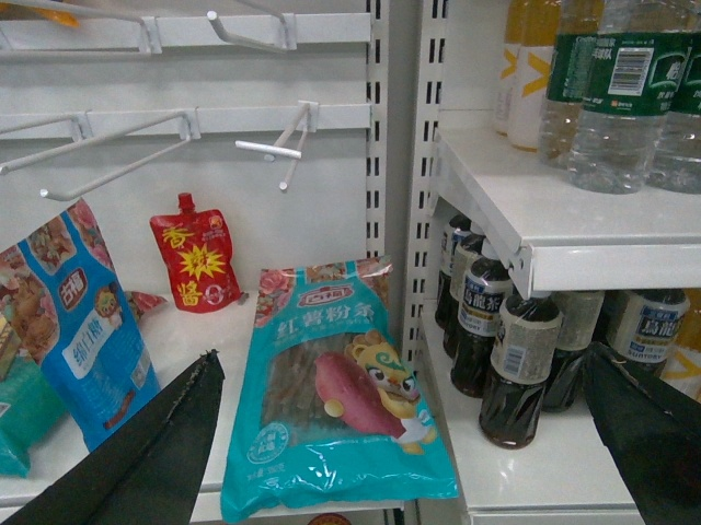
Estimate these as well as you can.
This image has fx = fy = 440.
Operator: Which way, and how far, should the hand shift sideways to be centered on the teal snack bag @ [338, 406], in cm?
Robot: Left 2.7 cm
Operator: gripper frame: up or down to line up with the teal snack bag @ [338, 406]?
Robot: Down
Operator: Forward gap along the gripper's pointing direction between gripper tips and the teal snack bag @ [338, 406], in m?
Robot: 0.223 m
